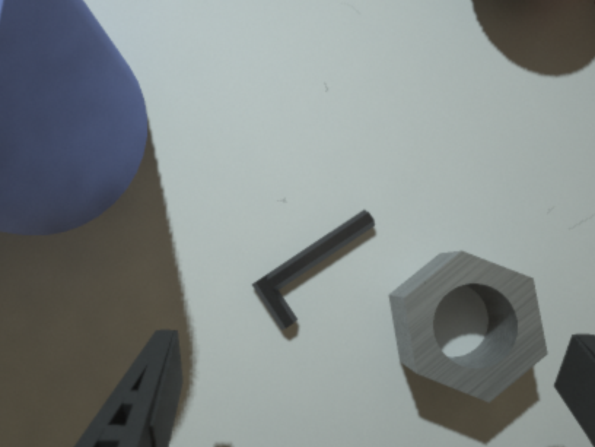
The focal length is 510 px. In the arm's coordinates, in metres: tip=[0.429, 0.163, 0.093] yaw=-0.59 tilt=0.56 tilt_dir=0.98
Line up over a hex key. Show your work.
Hex key: at (305, 263)
Spot straight below the gripper: (346, 337)
Error right in the picture ≈ -0.014 m
Error up in the picture ≈ 0.024 m
Picture right, in the arm's axes = (cos(yaw), sin(yaw)) = (cos(-0.59), sin(-0.59)) = (0.831, -0.556)
Picture up, in the arm's axes = (-sin(yaw), cos(yaw)) = (0.556, 0.831)
Move = error right * picture right + error up * picture up = -0.014 * (0.831, -0.556) + 0.024 * (0.556, 0.831) = (0.002, 0.028) m
Goal = tip + move = (0.429, 0.163) + (0.002, 0.028) = (0.431, 0.191) m
Distance to move = sqrt(0.002^2 + 0.028^2) = 0.028 m
Lined up already (within 0.02 m)? 0.028 >= 0.02, so no
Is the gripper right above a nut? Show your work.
Nut: at (502, 338)
Spot straight below the gripper: (346, 337)
Error right in the picture ≈ 0.046 m
Error up in the picture ≈ 0.002 m
Picture right, in the arm's axes = (cos(yaw), sin(yaw)) = (cos(-0.59), sin(-0.59)) = (0.831, -0.556)
Picture up, in the arm's axes = (-sin(yaw), cos(yaw)) = (0.556, 0.831)
Move = error right * picture right + error up * picture up = 0.046 * (0.831, -0.556) + 0.002 * (0.556, 0.831) = (0.039, -0.024) m
Goal = tip + move = (0.429, 0.163) + (0.039, -0.024) = (0.468, 0.139) m
Distance to move = sqrt(0.039^2 + (-0.024)^2) = 0.046 m
Lined up (within 0.02 m)? 0.046 >= 0.02, so no
